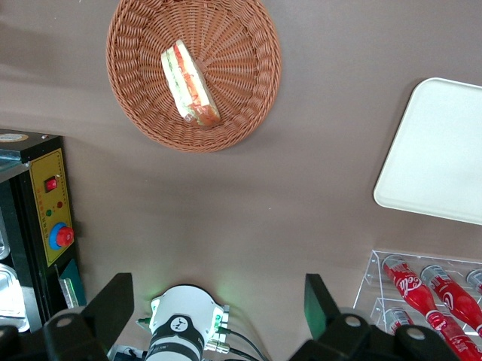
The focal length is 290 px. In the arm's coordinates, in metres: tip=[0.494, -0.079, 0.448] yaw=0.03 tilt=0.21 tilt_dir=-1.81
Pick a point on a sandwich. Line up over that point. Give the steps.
Sandwich: at (193, 99)
Spot straight below the gripper: (246, 134)
Error right in the picture ≈ -0.080 m
Error up in the picture ≈ 0.068 m
Picture right, in the arm's axes = (cos(yaw), sin(yaw)) = (cos(0.03), sin(0.03)) = (1.000, 0.030)
Picture up, in the arm's axes = (-sin(yaw), cos(yaw)) = (-0.030, 1.000)
Move = error right × picture right + error up × picture up = -0.080 × (1.000, 0.030) + 0.068 × (-0.030, 1.000) = (-0.082, 0.066) m
Goal = tip + move = (0.494, -0.079) + (-0.082, 0.066) = (0.412, -0.013) m
Distance to move = √((-0.082)² + 0.066²) = 0.105 m
Lined up before the move (within 0.02 m)? 0.105 ≥ 0.02, so no
